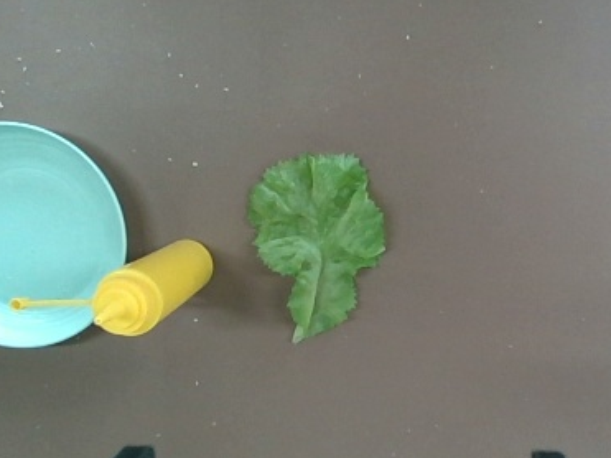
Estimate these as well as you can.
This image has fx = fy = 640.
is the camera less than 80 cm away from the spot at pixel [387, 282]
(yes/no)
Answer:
Yes
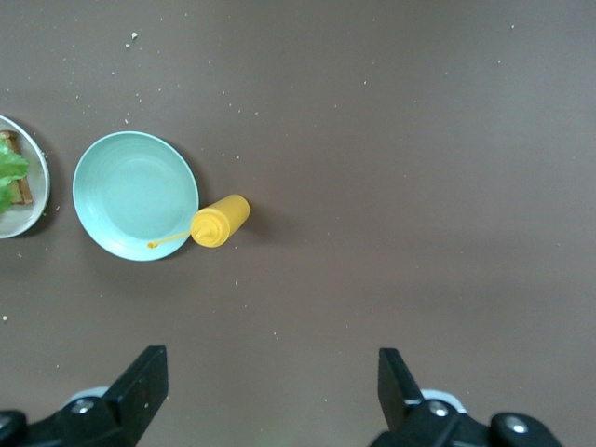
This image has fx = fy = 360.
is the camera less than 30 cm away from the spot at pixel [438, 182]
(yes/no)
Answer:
No
